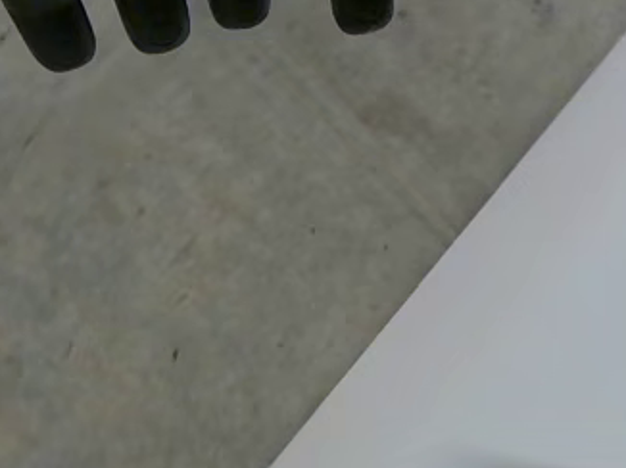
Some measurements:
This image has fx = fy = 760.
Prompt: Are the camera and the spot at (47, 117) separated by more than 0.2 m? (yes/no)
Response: yes

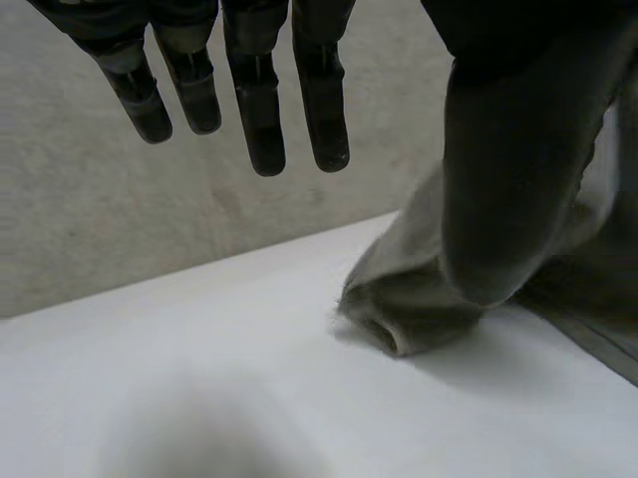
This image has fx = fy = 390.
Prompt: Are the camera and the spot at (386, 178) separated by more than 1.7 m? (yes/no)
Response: no

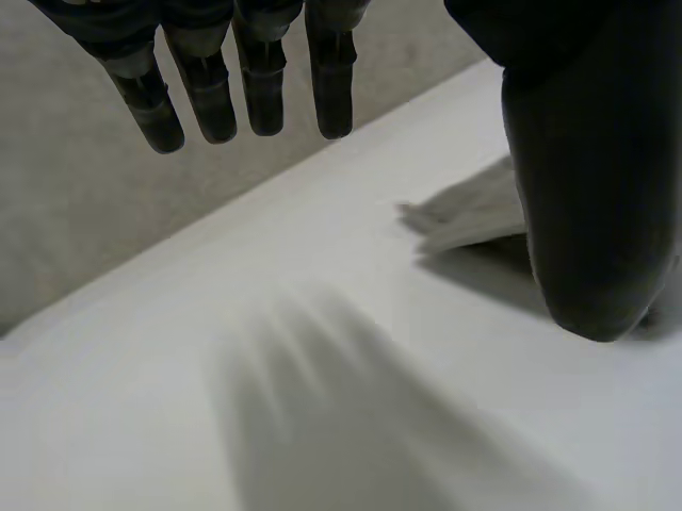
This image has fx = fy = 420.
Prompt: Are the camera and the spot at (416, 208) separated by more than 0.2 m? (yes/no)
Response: yes

